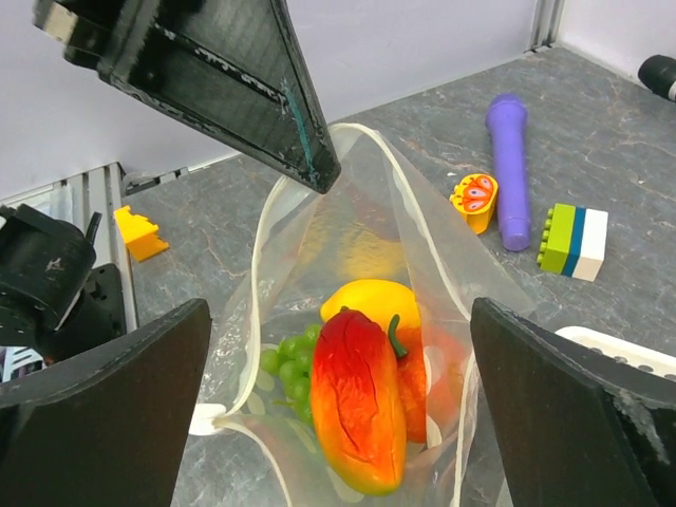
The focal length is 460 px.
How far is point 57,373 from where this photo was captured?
0.284 feet

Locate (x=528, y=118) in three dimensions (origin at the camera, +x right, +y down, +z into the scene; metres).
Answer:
(0.252, -0.178, 0.597)

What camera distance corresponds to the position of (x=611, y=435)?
2.80 inches

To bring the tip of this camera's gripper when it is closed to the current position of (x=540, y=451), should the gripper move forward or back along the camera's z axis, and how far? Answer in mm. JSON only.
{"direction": "back", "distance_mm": 53}

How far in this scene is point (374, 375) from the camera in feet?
0.84

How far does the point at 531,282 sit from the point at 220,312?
300mm

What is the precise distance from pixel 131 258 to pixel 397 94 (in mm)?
486

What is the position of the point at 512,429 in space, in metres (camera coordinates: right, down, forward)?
(0.044, 0.044, 0.112)

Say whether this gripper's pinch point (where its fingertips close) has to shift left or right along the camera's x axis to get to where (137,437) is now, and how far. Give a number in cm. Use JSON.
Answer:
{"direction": "left", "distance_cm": 4.3}

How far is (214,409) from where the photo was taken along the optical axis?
194 millimetres

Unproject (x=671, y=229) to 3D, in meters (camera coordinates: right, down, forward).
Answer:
(0.332, -0.024, 0.445)

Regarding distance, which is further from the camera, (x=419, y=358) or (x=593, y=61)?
(x=593, y=61)

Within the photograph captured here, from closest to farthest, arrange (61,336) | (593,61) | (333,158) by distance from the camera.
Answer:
(333,158) → (61,336) → (593,61)

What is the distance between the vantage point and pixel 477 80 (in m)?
0.68

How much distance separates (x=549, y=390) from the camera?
9.2 cm

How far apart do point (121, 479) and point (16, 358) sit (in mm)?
448

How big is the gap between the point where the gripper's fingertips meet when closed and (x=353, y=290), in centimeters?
21.9

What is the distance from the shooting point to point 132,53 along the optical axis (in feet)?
0.48

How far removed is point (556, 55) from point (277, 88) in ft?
2.26

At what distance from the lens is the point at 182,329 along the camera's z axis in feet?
0.41

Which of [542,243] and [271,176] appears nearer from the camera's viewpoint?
[542,243]

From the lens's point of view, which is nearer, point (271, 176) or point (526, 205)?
point (526, 205)

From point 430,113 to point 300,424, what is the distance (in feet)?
1.53

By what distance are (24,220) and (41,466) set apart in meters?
0.34

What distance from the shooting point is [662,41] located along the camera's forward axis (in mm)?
599

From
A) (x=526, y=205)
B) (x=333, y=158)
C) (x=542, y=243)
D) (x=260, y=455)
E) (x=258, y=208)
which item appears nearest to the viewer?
(x=333, y=158)

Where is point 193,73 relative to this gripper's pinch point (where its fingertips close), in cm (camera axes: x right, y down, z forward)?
(-5.1, -7.9, 0.9)
